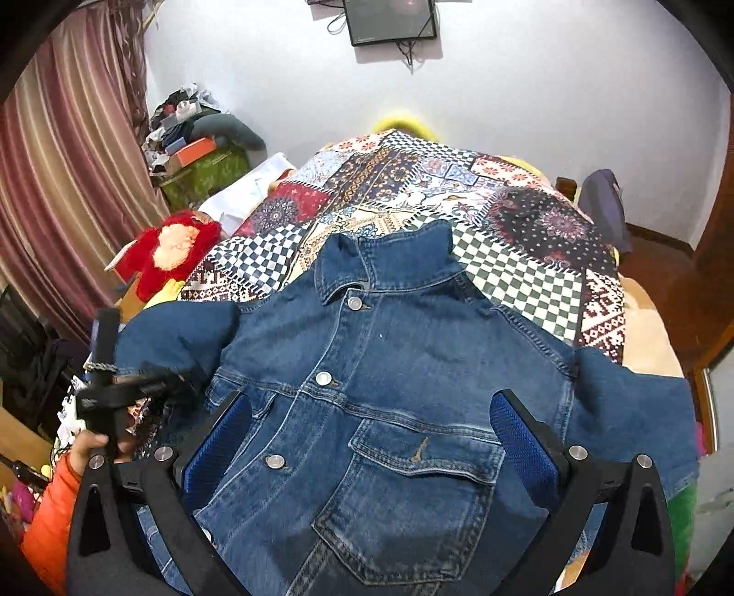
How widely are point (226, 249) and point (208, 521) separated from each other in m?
0.48

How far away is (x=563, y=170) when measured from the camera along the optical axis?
111.2 cm

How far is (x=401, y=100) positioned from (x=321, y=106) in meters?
0.44

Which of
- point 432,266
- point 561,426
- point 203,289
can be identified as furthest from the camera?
point 203,289

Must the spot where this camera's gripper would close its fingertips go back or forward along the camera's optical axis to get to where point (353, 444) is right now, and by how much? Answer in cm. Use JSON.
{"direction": "forward", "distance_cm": 10.0}

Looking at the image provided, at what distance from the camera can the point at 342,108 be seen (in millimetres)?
1225

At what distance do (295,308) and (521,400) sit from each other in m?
0.29

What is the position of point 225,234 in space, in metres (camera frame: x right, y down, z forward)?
(-0.411, -0.211, 0.706)

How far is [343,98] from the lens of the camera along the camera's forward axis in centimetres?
117.5

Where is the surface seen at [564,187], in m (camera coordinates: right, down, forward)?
(0.610, -0.381, 0.674)

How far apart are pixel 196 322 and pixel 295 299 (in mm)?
160

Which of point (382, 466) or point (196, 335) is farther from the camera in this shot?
point (196, 335)

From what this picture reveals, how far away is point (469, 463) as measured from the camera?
0.19 meters

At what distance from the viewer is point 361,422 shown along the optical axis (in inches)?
9.77

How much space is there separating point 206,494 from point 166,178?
72.12 inches

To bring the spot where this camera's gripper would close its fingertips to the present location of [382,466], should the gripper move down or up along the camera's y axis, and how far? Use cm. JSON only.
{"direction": "down", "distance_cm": 9.7}

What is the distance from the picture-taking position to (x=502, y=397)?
0.10 metres

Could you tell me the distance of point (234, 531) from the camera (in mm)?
138

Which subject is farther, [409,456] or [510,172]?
[510,172]

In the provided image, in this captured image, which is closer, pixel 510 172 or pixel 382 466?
pixel 382 466

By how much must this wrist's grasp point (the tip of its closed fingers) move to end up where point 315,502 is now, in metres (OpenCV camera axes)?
(-0.043, 0.114, 0.050)

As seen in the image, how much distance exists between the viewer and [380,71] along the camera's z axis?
3.341 feet

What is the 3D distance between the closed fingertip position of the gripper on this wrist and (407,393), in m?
0.15

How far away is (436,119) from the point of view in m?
1.16

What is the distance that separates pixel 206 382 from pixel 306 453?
0.20 metres

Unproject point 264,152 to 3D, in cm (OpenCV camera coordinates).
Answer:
(-67.5, -100.3, 152.2)

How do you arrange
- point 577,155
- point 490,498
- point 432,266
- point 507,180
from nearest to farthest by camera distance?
point 490,498 < point 432,266 < point 507,180 < point 577,155
